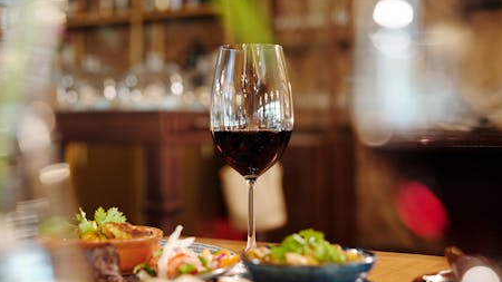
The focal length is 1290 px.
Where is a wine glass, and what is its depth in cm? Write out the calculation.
Location: (250, 113)
Edge pixels: (250, 44), (252, 246)
Apparent size = sqrt((252 - 250)^2 + (246 - 44)^2) = 202 px
Actual size: about 24.1 cm
Distance from the camera = focal length * actual size / apparent size = 1290 * 24.1 / 202 = 153.9 cm
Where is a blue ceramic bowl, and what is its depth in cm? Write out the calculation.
Location: (312, 274)
Edge pixels: (250, 275), (369, 270)
Apparent size = sqrt((369 - 250)^2 + (275 - 270)^2) = 119 px
Actual size: about 11.7 cm
Distance from the camera = focal length * actual size / apparent size = 1290 * 11.7 / 119 = 126.8 cm
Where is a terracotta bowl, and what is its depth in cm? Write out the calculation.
Location: (122, 246)
Edge pixels: (45, 245), (158, 246)
Apparent size = sqrt((158 - 45)^2 + (246 - 245)^2) = 113 px
Actual size: about 12.2 cm
Distance from the camera = focal length * actual size / apparent size = 1290 * 12.2 / 113 = 139.3 cm
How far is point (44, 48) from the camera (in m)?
0.787
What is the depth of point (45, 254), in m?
0.802
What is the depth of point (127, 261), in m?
1.381
